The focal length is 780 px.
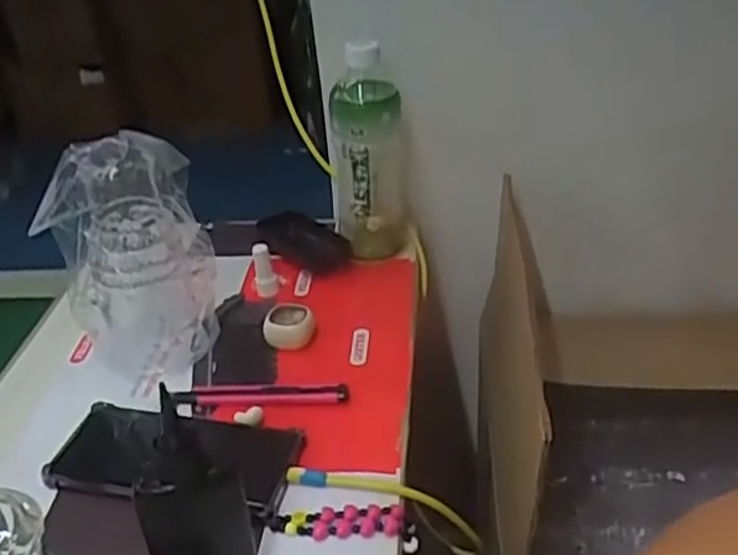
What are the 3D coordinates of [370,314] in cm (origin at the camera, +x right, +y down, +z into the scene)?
(0.2, 3.2, 67.9)

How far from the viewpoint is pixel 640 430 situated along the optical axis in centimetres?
84.7

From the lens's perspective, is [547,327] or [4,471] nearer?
[4,471]

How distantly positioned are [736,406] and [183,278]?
1.900 ft

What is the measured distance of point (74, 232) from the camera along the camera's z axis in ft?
1.91

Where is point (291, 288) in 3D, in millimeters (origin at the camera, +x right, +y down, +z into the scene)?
(-71, 10, 722)

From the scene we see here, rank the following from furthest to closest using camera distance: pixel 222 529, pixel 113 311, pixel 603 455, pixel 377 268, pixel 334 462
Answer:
pixel 603 455 > pixel 377 268 > pixel 113 311 > pixel 334 462 > pixel 222 529

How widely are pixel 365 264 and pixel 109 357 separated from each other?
25.4 centimetres

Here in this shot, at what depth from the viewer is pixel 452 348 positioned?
2.982 feet

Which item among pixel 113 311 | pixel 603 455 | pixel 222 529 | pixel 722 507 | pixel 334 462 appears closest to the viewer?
pixel 722 507

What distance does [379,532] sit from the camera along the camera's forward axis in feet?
1.60

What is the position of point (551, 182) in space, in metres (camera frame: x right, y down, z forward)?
(0.196, -0.102, 0.842)

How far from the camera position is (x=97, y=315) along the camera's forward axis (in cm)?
61.0

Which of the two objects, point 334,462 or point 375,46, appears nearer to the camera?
point 334,462

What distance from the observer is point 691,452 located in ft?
2.75

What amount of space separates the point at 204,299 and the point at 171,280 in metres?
0.06

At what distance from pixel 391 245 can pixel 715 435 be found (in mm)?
402

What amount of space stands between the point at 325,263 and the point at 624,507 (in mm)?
393

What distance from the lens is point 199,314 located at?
668mm

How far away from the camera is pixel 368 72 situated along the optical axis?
0.69 metres

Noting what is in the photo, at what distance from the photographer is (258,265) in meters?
0.71

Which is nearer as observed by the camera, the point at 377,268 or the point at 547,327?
the point at 377,268

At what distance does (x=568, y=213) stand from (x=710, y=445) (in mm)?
291
